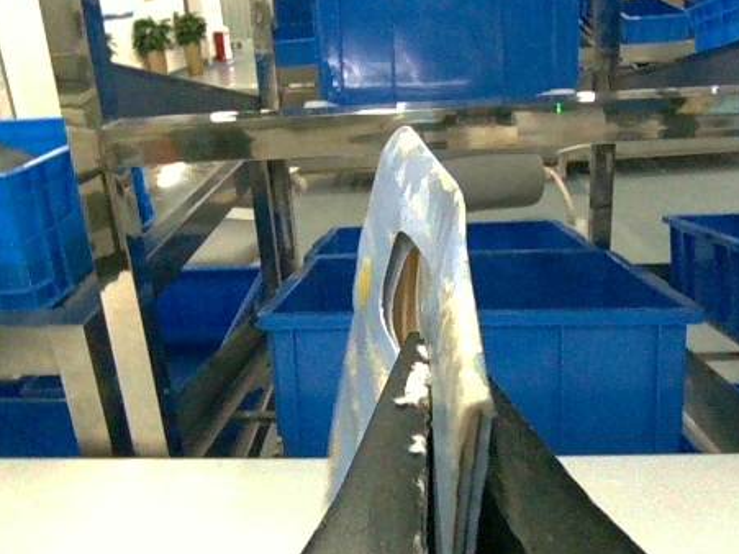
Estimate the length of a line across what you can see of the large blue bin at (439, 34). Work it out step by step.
Real size ≈ 31.9 cm
Opposite edges: (321, 42), (577, 25)
Size in the image = √((577 - 321)² + (42 - 25)²) = 257 px
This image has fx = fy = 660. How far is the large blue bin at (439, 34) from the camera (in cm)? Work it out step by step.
Distance from the camera = focal length · real size / size in the image = 660 · 31.9 / 257 = 81.9 cm
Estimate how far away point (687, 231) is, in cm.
120.9
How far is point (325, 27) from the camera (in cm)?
83.3
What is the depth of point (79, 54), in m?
0.558
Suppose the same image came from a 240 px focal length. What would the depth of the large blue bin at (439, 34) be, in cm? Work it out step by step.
Distance from the camera = focal length · real size / size in the image = 240 · 31.9 / 257 = 29.8 cm
